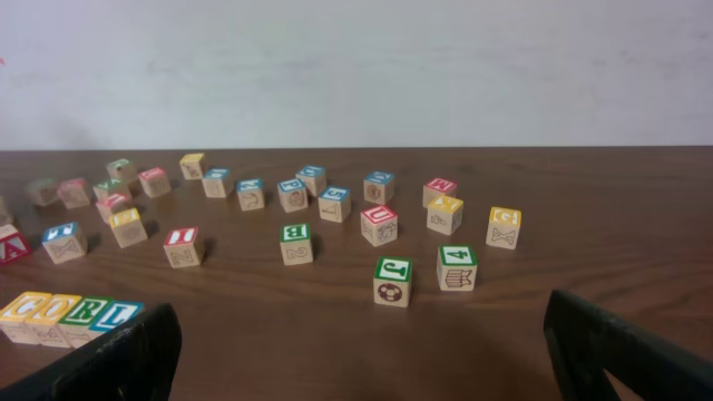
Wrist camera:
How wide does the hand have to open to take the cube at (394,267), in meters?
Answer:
Somewhere near 0.031 meters.
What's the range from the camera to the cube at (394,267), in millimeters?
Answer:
Its depth is about 318 millimeters.
